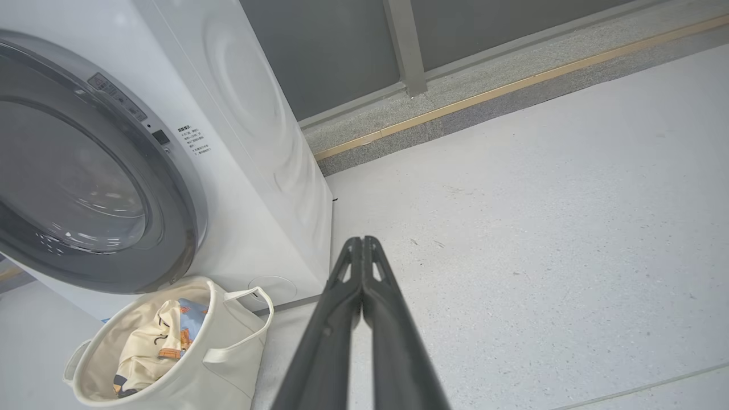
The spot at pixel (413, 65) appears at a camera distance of 46.9 inches.
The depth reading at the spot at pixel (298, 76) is 49.5 inches.
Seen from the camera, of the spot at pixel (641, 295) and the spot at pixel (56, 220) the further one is the spot at pixel (56, 220).
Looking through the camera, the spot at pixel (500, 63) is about 48.2 inches away.
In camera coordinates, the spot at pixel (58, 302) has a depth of 47.2 inches.
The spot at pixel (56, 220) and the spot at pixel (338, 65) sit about 42.9 inches from each other.
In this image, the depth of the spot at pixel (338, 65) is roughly 49.1 inches.
